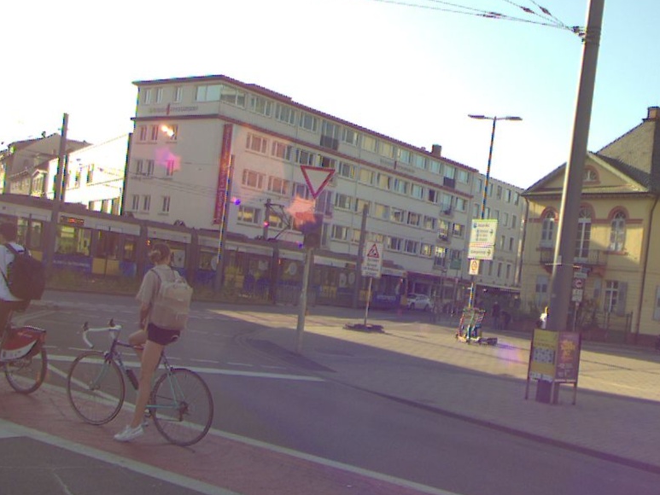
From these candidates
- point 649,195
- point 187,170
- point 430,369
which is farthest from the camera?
point 187,170

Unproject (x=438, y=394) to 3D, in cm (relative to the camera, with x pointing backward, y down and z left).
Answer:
(-1436, 245, -189)

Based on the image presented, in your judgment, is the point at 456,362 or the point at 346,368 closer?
the point at 346,368

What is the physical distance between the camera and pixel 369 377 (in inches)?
627

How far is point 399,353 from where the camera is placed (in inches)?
915

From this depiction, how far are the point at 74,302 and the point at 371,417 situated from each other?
1729 centimetres

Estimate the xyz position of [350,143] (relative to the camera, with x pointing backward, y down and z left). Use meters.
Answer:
(-79.67, -9.30, -2.01)

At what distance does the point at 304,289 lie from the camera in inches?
2011

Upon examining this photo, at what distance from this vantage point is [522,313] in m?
48.6

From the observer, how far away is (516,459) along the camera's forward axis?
30.0 ft

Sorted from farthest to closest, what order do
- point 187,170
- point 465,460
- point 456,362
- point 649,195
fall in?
point 187,170
point 649,195
point 456,362
point 465,460

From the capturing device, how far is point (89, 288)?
31247 millimetres

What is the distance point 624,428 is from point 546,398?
2.32 meters

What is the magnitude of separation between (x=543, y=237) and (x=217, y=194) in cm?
2537

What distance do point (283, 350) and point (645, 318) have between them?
1420 inches

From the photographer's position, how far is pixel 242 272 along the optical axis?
46.7 metres

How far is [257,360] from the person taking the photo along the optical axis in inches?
656

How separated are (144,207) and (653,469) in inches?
2552

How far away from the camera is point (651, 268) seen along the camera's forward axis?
50.0 m

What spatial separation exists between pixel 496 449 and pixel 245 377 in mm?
5068

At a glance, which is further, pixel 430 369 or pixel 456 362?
pixel 456 362

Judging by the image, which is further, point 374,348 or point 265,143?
point 265,143

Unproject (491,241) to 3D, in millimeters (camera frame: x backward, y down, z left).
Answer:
(-33539, -189, -6478)
